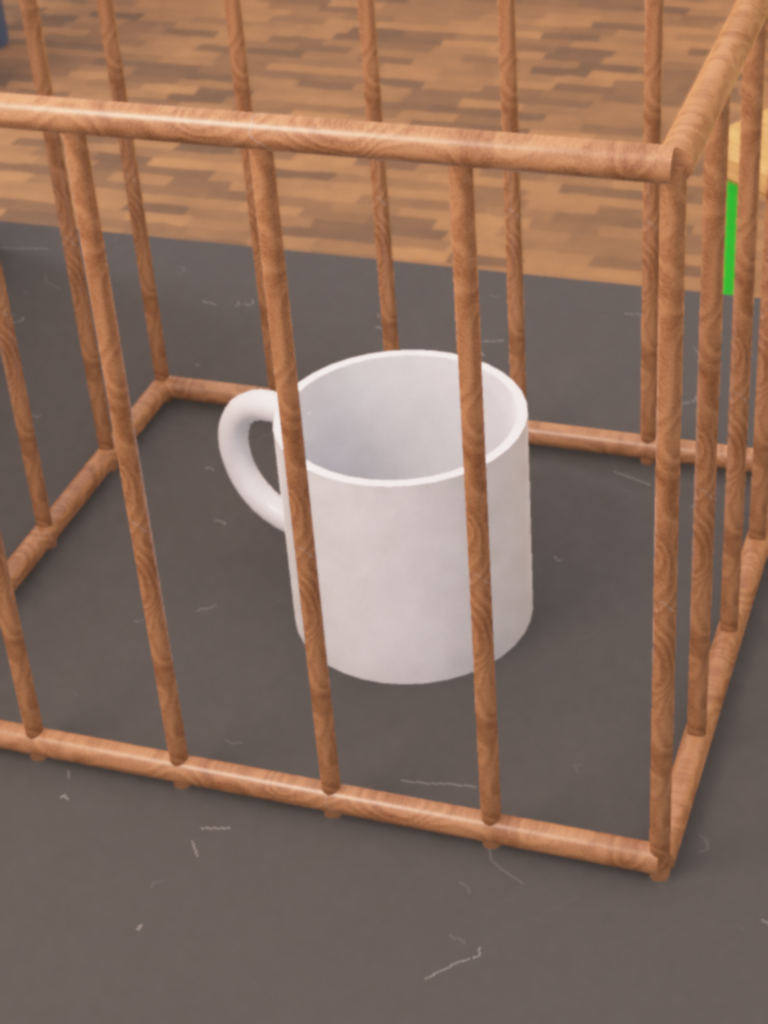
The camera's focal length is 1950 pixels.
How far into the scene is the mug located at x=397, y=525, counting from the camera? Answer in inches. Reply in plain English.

Around 22.9 inches.

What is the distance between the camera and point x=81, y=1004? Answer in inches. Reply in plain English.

I'd say 20.3 inches.

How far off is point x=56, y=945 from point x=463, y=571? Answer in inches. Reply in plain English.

About 6.4 inches, straight-line.

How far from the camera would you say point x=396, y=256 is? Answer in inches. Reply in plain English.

It's about 101.3 inches away.

